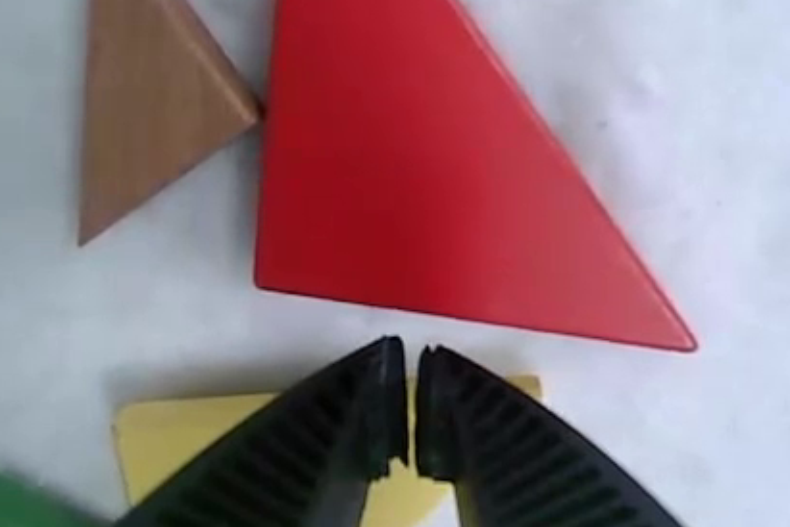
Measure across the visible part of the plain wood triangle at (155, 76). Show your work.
True span ≈ 2.1 cm
Endpoints: (86, 73), (245, 80)
Span in pixels = √((245 - 86)² + (80 - 73)²) = 159 px
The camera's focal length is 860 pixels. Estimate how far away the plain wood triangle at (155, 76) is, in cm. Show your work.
Distance from the camera = focal length · true span / span in pixels = 860 · 2.1 / 159 = 11.4 cm
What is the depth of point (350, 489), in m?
0.108
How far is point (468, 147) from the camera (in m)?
0.118
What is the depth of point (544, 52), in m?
0.119
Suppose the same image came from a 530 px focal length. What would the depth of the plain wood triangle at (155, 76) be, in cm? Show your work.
Distance from the camera = focal length · true span / span in pixels = 530 · 2.1 / 159 = 7.0 cm
